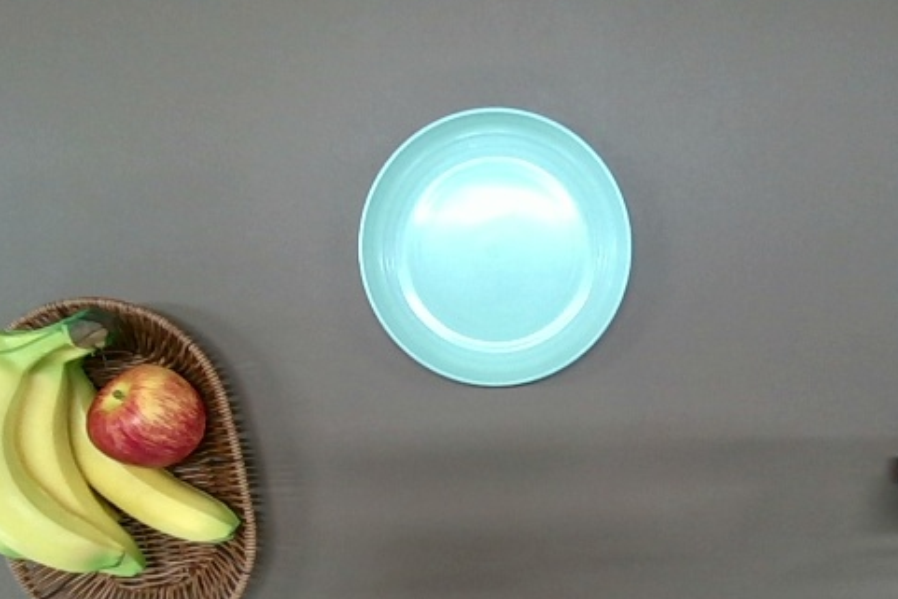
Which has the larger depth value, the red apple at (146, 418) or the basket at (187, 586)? the basket
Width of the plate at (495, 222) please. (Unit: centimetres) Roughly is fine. 20 centimetres
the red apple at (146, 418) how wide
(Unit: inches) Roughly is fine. 3 inches
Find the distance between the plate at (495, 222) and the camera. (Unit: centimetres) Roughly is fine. 54 centimetres
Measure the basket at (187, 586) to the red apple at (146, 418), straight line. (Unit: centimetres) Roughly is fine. 16 centimetres
